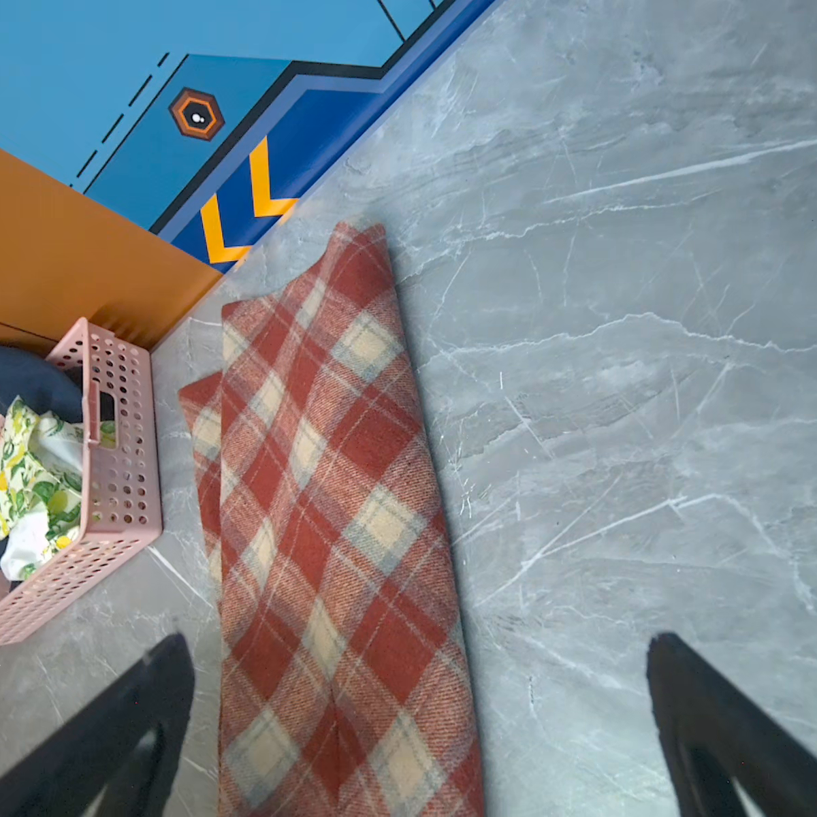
up or down in the cam view to aim at the plaid cloth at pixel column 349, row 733
Reply in plain English.
=> Go down to aim at the plaid cloth.
Exercise: find the lateral displacement from the fingertips to the plaid cloth. (in cm) Reply in plain English.
=> Should be 4.3 centimeters to the left.
Going 5.5 centimeters along the direction the fingers point: short of the plaid cloth still?
=> Yes.
